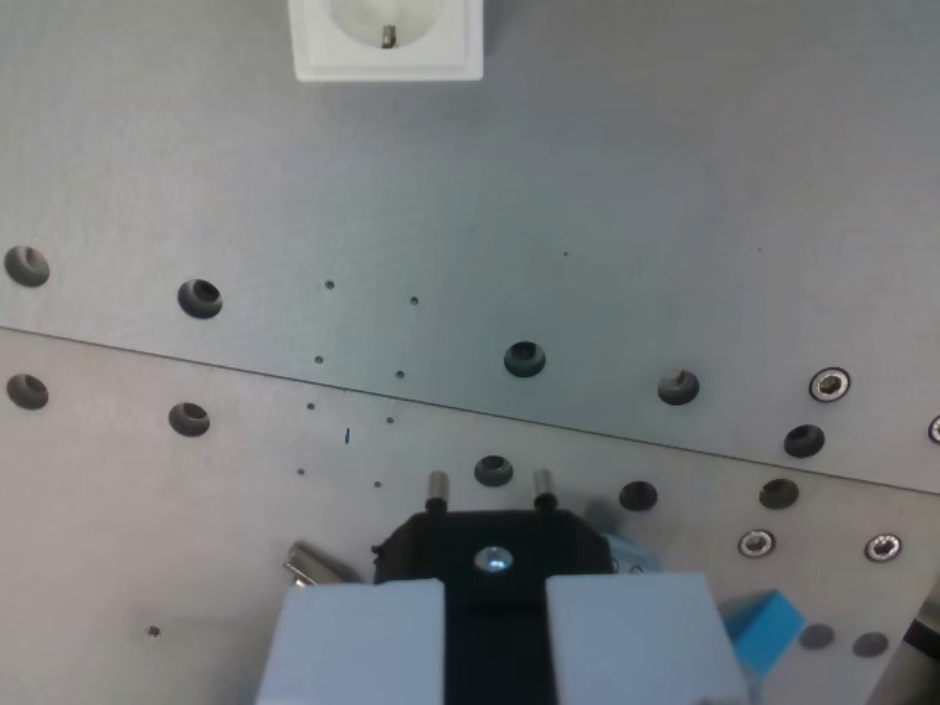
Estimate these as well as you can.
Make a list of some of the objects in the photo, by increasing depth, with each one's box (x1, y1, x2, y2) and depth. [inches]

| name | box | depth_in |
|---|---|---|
| white power socket | [289, 0, 483, 82] | 11.1 |
| metal screw | [809, 367, 850, 402] | 15.7 |
| silver metal cylinder | [283, 540, 344, 586] | 17.2 |
| metal screw | [737, 530, 776, 558] | 17.4 |
| metal screw | [865, 535, 902, 563] | 17.4 |
| blue plastic block | [721, 590, 805, 679] | 17.9 |

